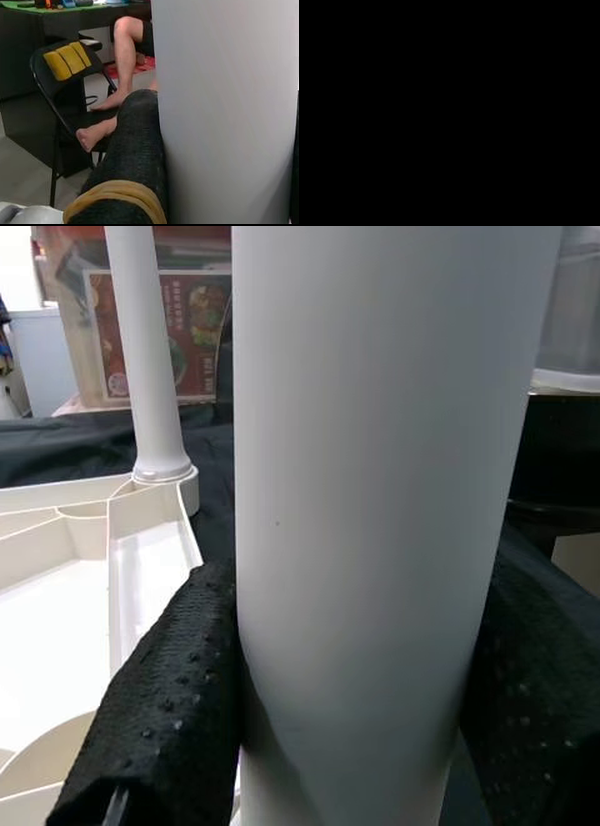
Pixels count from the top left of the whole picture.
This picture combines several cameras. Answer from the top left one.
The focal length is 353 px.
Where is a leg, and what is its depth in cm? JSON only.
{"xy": [225, 80], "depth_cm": 6.2}
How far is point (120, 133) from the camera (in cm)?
7.6
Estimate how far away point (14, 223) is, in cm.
27.4
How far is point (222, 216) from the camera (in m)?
0.07
